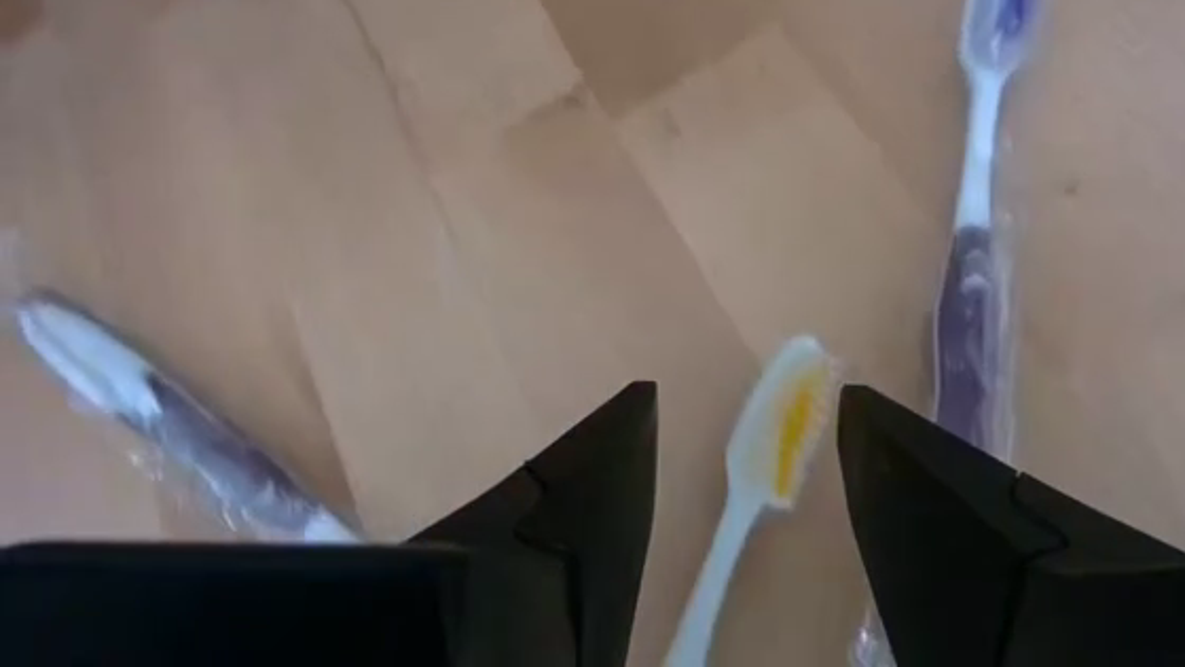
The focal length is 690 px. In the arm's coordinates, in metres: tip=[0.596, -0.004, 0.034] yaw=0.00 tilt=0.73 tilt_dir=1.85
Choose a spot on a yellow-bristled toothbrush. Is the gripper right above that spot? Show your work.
Yellow-bristled toothbrush: pixel (767, 443)
Going straight down, the gripper lands at: (769, 435)
Offset right in the image ~ 0.000 m
Offset up in the image ~ -0.002 m
Image right, in the arm's axes = (cos(yaw), sin(yaw)) = (cos(0.00), sin(0.00)) = (1.000, 0.000)
Image up, in the arm's axes = (-sin(yaw), cos(yaw)) = (0.000, 1.000)
Move = offset right * image right + offset up * image up = 0.000 * (1.000, 0.000) + (-0.002) * (0.000, 1.000) = (0.000, -0.002) m
Target = tip + move = (0.596, -0.004) + (0.000, -0.002) = (0.596, -0.006) m
Length of the move = sqrt(0.000**2 + (-0.002)**2) = 0.002 m
Lined up (within 0.02 m)? 0.002 < 0.02, so yes
